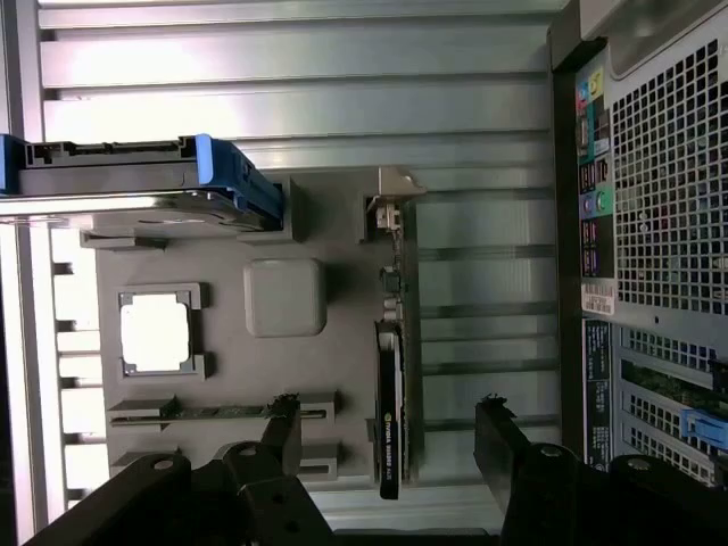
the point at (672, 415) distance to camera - 23.5 centimeters
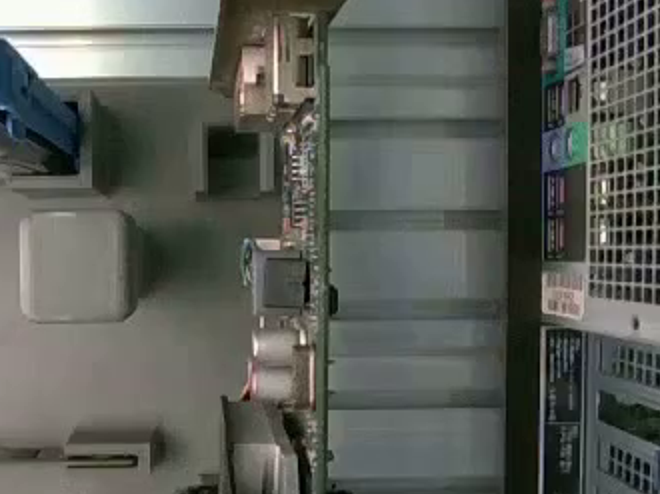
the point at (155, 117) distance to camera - 33.5 centimeters
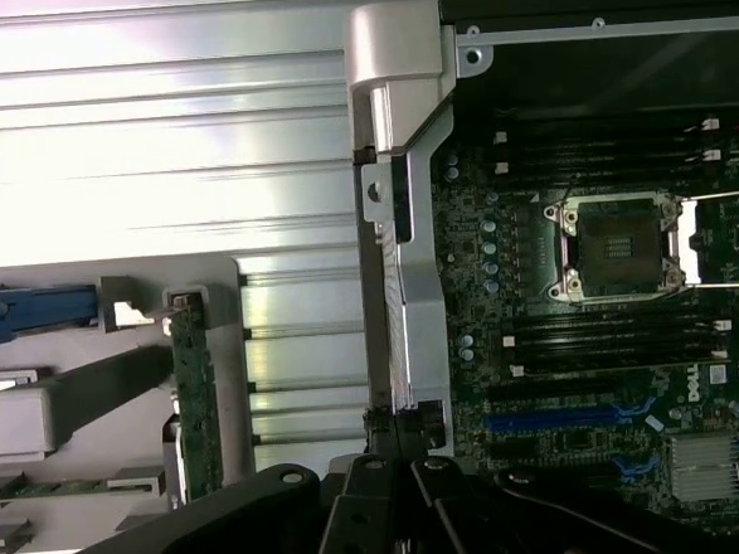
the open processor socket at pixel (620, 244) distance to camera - 34.5 centimeters
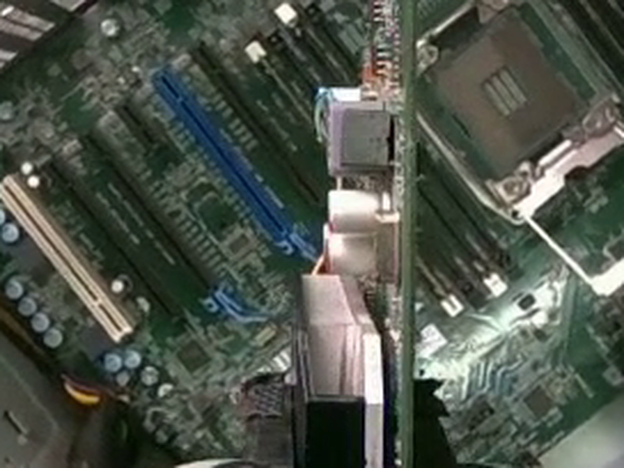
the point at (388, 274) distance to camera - 13.6 centimeters
